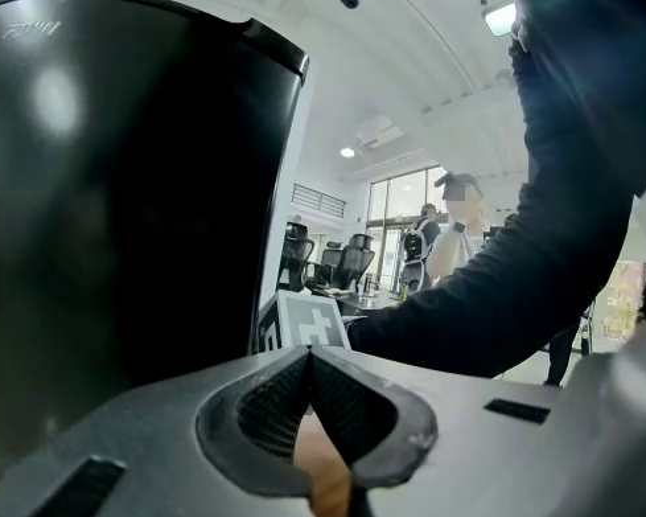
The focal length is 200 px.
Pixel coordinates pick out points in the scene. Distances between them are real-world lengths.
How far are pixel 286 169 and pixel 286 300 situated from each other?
989 millimetres

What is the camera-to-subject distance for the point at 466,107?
1.467 metres

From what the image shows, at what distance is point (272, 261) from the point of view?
1.013 meters

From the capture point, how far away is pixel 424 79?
1.432 meters

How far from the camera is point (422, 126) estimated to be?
1899 mm

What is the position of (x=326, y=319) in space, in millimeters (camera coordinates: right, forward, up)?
(4, 167, -52)

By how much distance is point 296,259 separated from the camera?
214.5 centimetres

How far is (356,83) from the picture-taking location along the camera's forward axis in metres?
1.395

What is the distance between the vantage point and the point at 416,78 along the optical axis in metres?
1.443

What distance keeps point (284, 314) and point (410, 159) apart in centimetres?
685.5

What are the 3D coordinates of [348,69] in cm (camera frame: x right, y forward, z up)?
(24.6, 128.4, 158.2)

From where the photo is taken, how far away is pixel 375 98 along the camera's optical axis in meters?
1.543

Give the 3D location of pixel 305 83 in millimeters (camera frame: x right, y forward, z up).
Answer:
(-87, 995, 1091)

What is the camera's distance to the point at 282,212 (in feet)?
3.314
